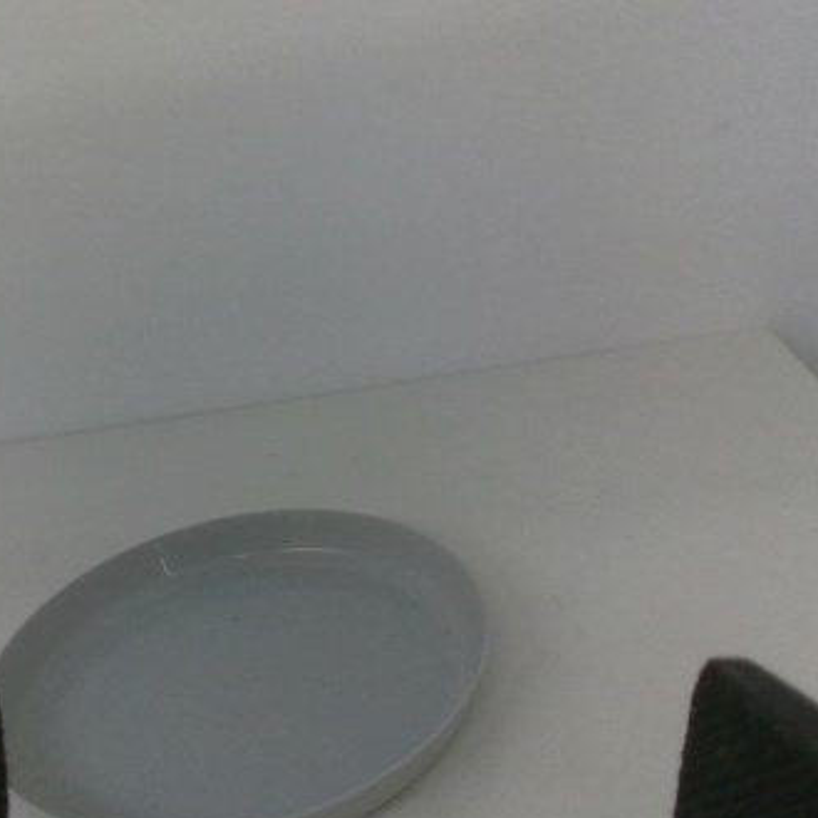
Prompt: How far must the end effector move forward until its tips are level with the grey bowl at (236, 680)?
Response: Approx. 0.262 m.

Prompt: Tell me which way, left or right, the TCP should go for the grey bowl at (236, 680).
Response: Left, judging by the image.

